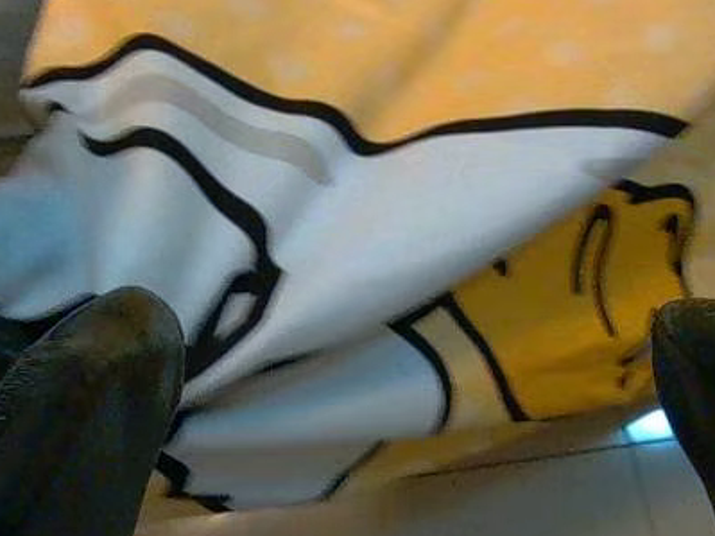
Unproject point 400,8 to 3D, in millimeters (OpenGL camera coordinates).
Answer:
(12, 75, -209)

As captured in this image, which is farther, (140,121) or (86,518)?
(140,121)

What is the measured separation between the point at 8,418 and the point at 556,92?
0.547 ft

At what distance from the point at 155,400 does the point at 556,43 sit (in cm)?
16.2

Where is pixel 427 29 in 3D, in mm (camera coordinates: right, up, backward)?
(20, 69, -208)

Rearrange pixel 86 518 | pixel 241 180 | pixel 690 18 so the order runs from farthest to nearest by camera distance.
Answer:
pixel 690 18 > pixel 241 180 > pixel 86 518

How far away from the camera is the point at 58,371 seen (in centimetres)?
7.3

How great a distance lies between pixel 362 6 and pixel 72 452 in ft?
0.559

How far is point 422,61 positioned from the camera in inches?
8.01

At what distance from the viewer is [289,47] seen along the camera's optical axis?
0.199 m

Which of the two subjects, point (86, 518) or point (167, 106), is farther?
point (167, 106)

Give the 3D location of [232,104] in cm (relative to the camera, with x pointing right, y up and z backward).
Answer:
(-3.2, 4.2, -18.6)

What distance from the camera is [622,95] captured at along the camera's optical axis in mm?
196

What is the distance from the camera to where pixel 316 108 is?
0.189 meters

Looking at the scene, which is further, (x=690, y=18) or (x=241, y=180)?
(x=690, y=18)

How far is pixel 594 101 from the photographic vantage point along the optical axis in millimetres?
194

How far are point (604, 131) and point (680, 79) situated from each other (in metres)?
0.032

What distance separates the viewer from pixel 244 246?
169mm

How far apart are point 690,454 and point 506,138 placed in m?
0.109

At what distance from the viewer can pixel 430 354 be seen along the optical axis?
0.220m

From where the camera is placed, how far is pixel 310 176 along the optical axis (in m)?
0.180

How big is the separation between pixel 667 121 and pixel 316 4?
10.3cm

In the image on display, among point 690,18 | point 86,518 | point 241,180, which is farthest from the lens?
point 690,18
